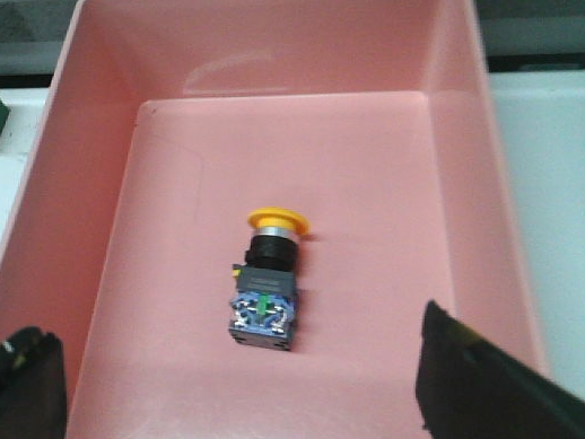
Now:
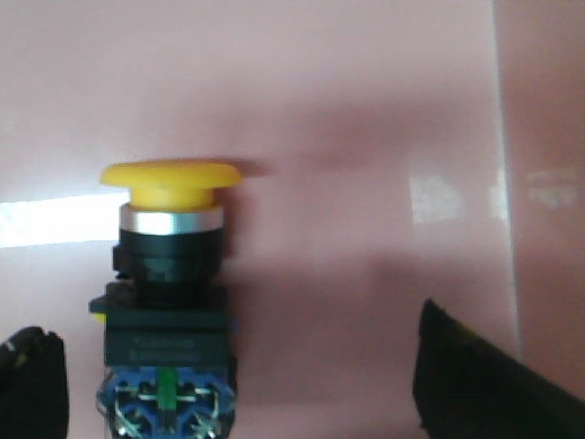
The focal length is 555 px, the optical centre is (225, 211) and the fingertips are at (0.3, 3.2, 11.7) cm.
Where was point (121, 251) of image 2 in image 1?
[249, 250]
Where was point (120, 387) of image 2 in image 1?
[240, 301]
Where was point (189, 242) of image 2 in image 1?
[282, 240]
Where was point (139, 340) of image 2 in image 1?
[253, 279]
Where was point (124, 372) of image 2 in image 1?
[243, 294]
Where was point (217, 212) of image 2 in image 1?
[297, 237]
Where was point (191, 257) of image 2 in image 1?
[282, 247]
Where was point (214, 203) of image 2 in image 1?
[296, 233]
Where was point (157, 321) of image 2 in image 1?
[262, 273]
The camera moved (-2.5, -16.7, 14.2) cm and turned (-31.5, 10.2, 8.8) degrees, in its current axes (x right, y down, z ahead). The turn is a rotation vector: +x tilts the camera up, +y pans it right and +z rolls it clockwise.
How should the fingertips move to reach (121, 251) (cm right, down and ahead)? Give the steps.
Same point in image 1: (249, 250)
Lens distortion: small
With the camera's turn undone = (249, 250) rotated by (31.5, -10.2, -8.8) degrees = (124, -75)
Parallax in y = -75 - 251 = -326 px
Pixels from centre = -75 - 211 = -286 px
Depth = (focal length * move down - pixels from centre * move ahead) / parallax = (555 * (-16.7) - (-286) * 14.2) / (-326) = (-9268.5 - (-4061.2)) / (-326) = -5207.3 / (-326) = 16.0 cm
Right of the camera = (x - centre x) * depth / focal length = (121 - 225) * 16.0 / 555 = -3.0 cm
Down from the camera = (y - centre y) * depth / focal length = (251 - 211) * 16.0 / 555 = 1.2 cm
From the fingertips = (right, down, depth) - fingertips = (-3.0, 1.2, 16.0) - (0.3, 3.2, 11.7) = (-3.3, -2.0, 4.3) cm
Between the fingers? no
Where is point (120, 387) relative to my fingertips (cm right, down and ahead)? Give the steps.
Same point in image 1: (240, 301)
Lens distortion: small
With the camera's turn undone = (240, 301) rotated by (31.5, -10.2, -8.8) degrees = (125, -12)
Parallax in y = -12 - 387 = -399 px
Pixels from centre = -12 - 211 = -223 px
Depth = (focal length * move down - pixels from centre * move ahead) / parallax = (555 * (-16.7) - (-223) * 14.2) / (-399) = (-9268.5 - (-3166.6)) / (-399) = -6101.9 / (-399) = 15.3 cm
Right of the camera = (x - centre x) * depth / focal length = (120 - 225) * 15.3 / 555 = -2.9 cm
Down from the camera = (y - centre y) * depth / focal length = (387 - 211) * 15.3 / 555 = 4.9 cm
From the fingertips = (right, down, depth) - fingertips = (-2.9, 4.9, 15.3) - (0.3, 3.2, 11.7) = (-3.2, 1.7, 3.6) cm
Between the fingers? no
